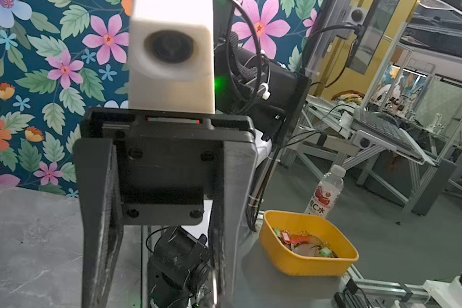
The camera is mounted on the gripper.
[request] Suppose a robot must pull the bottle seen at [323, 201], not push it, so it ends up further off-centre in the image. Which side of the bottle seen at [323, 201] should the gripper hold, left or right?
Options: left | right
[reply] right
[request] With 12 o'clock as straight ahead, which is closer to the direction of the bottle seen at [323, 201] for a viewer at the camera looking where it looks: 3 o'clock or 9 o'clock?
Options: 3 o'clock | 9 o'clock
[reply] 3 o'clock
